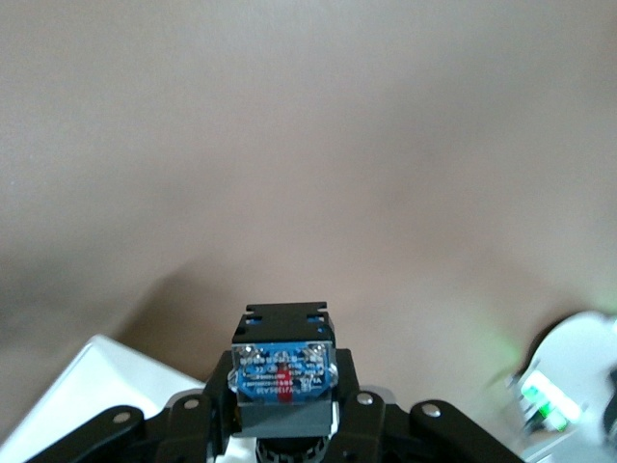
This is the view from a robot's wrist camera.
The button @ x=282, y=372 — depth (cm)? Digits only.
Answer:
12.0
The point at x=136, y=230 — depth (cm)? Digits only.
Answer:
36.1
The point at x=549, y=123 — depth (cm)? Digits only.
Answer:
43.4
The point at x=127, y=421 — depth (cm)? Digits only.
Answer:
10.5
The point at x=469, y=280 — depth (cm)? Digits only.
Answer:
49.2
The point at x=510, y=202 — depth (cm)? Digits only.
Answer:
46.2
